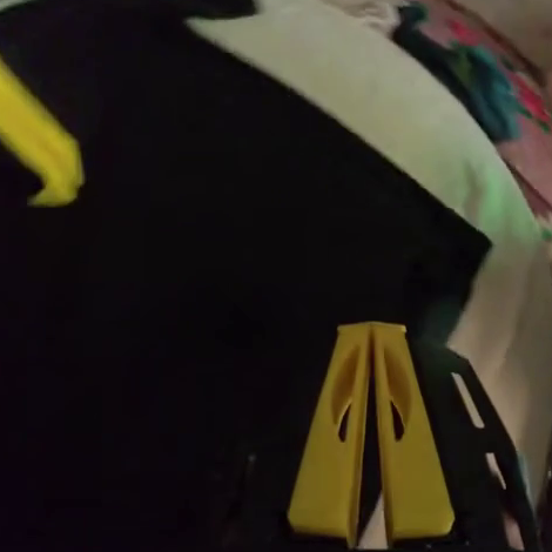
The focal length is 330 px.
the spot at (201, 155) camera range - 29 cm
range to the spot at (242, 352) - 23 cm
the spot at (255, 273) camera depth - 26 cm
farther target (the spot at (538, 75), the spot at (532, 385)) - the spot at (538, 75)
